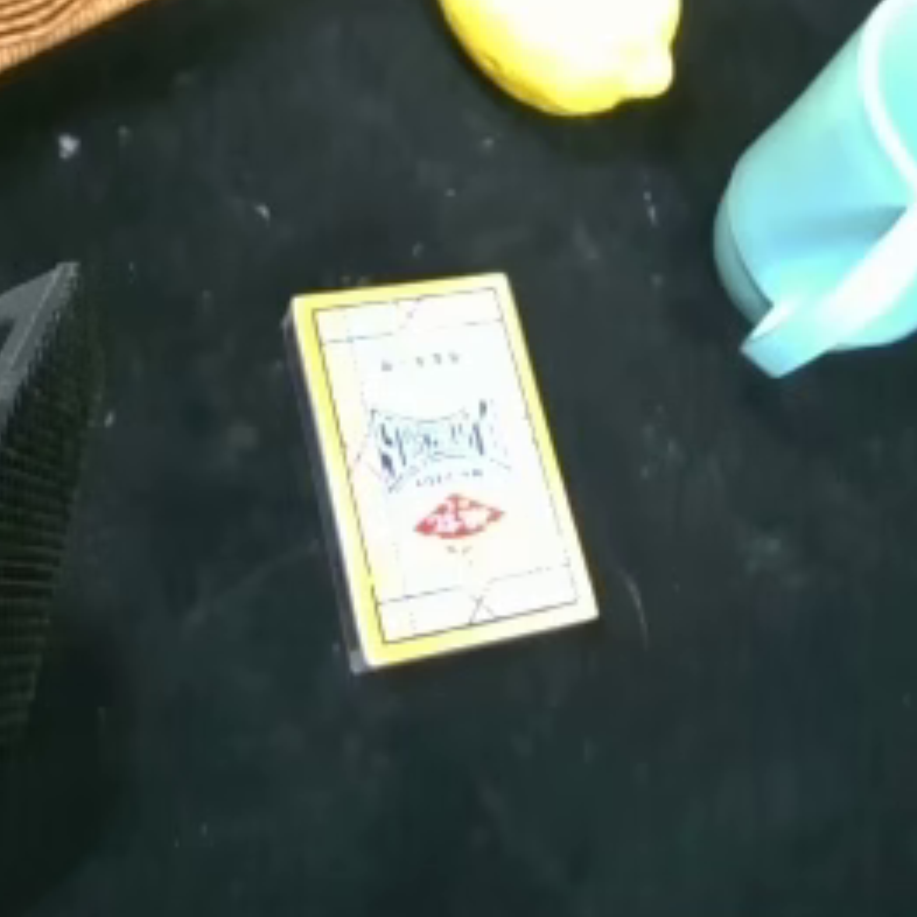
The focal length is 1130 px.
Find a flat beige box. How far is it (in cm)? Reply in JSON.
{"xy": [442, 460], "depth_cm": 29.2}
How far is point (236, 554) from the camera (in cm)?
28.6
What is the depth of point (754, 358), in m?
0.322
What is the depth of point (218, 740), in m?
0.267
